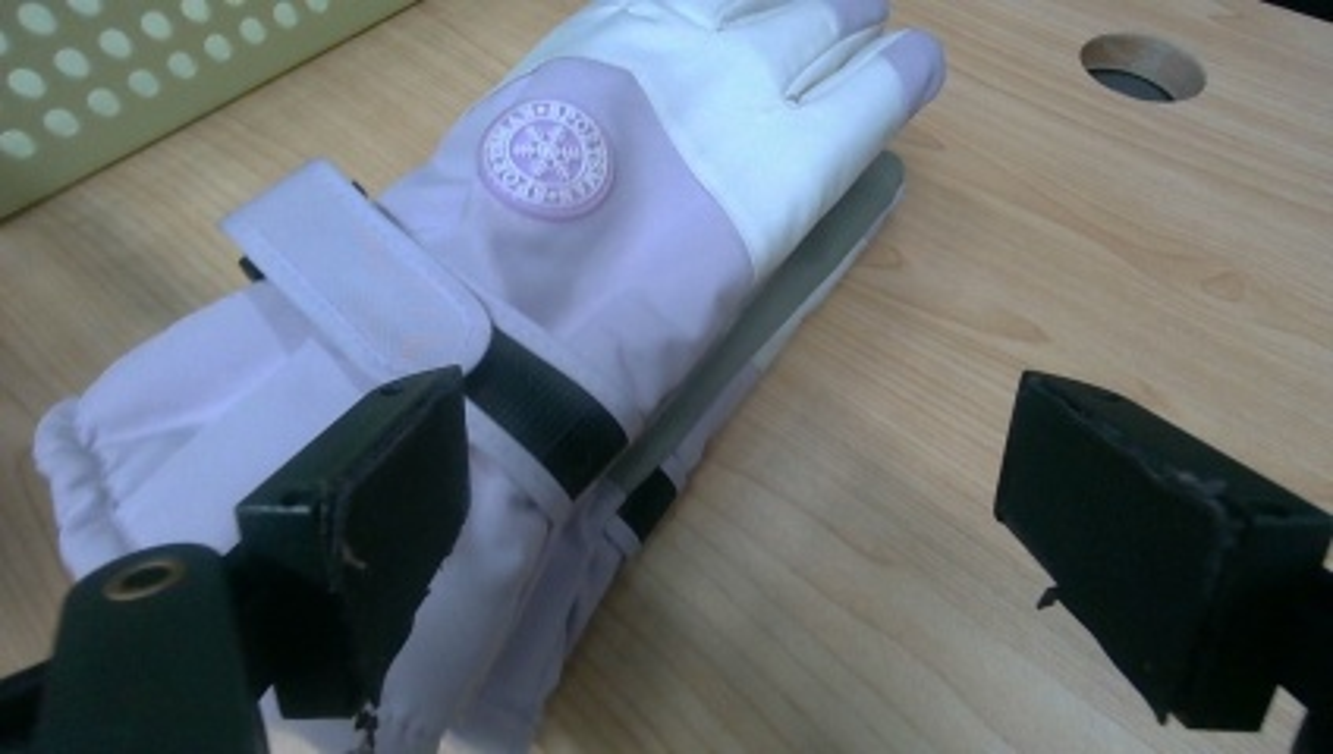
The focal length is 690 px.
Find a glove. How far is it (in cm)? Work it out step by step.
Location: (558, 262)
Endpoints: (317, 164), (650, 418)
Apparent span = sqrt((650 - 317)^2 + (418 - 164)^2) = 419 px
Actual span: about 9.2 cm
Distance from the camera = focal length * actual span / apparent span = 690 * 9.2 / 419 = 15.2 cm
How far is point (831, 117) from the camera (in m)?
0.170
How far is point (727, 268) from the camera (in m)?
0.152
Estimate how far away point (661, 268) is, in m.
0.148
